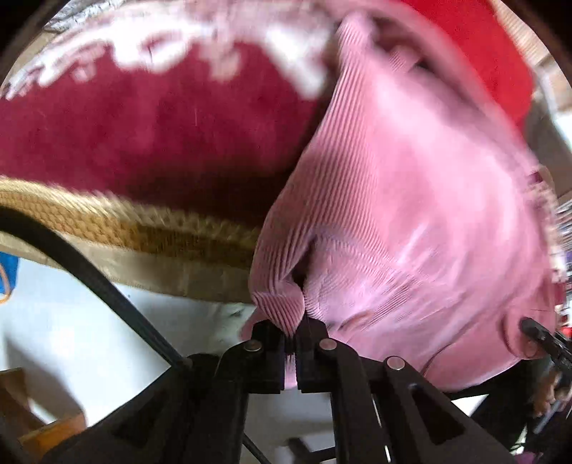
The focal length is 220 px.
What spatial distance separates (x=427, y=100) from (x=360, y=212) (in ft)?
0.311

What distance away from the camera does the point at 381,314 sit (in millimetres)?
138

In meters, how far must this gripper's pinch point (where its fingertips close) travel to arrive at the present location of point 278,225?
0.060

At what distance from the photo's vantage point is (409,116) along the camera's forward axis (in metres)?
0.096

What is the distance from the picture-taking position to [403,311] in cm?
14.7

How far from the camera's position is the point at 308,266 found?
0.096 m

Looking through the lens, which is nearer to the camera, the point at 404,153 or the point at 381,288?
the point at 404,153

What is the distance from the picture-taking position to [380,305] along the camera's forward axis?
5.31 inches

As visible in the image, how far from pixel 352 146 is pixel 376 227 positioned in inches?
1.70

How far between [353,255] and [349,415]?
7.4cm

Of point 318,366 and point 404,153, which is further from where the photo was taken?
point 404,153

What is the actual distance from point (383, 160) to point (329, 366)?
0.101m

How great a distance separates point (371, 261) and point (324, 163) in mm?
58

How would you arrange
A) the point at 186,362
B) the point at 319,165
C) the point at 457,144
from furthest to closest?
the point at 457,144
the point at 319,165
the point at 186,362

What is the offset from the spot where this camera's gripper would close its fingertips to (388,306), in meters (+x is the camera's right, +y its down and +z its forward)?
(0.073, 0.008, 0.007)

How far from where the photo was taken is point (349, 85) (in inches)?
3.10

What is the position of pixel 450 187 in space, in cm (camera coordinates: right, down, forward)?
(11.8, -4.1, 12.0)

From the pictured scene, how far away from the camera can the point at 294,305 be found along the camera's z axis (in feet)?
0.297

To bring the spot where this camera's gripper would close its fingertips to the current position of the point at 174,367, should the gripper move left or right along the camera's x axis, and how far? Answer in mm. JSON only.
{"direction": "left", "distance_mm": 38}

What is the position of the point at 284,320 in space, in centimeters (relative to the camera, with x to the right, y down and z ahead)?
(0.0, 3.2, 9.0)

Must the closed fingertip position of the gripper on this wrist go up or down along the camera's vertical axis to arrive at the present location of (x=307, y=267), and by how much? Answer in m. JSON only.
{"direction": "up", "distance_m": 0.025}

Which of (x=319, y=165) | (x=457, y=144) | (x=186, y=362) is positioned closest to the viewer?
(x=186, y=362)

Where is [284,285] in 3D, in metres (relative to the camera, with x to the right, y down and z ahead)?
(0.000, 0.017, 0.091)

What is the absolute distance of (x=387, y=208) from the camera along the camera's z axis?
110 mm

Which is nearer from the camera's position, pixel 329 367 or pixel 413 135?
pixel 329 367

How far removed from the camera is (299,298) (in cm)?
9.2

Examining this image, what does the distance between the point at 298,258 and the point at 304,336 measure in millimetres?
33
